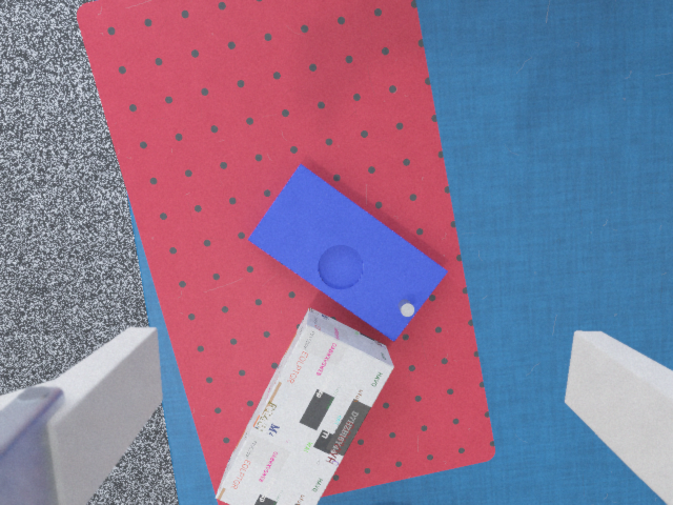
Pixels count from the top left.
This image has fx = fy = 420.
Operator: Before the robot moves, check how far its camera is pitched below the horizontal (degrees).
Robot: 82°
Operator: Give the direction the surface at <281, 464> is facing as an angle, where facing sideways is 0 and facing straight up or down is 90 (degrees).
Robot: 90°
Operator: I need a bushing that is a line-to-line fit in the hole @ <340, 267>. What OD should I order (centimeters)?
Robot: 3.2 cm
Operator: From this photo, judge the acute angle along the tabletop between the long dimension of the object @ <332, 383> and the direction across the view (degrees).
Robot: 62°
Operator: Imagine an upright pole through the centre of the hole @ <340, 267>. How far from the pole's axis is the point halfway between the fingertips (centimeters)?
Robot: 0.7 cm
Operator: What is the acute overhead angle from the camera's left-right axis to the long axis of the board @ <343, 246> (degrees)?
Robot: 36°
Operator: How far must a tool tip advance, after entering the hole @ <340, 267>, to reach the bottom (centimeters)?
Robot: 0.4 cm
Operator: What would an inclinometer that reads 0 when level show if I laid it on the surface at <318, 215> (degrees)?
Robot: 0°
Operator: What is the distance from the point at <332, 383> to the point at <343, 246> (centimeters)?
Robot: 9.4 cm
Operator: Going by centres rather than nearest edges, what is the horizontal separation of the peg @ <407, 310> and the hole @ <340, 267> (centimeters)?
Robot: 5.4 cm
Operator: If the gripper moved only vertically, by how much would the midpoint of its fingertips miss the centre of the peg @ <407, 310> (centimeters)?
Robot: 5.7 cm
